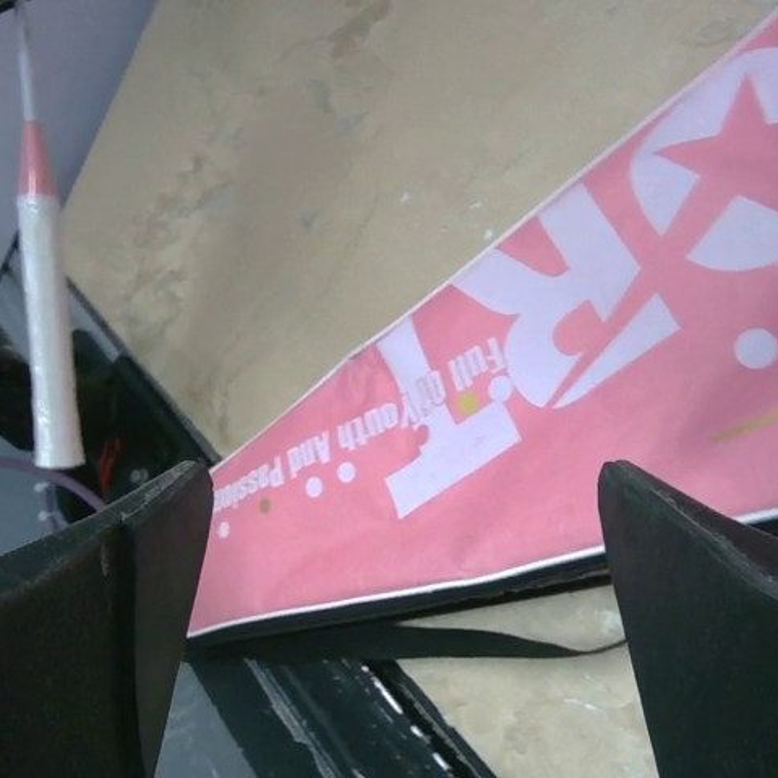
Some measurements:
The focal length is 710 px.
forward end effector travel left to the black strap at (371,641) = 2.5 inches
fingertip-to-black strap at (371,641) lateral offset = left by 0.8 inches
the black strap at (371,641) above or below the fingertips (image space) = below
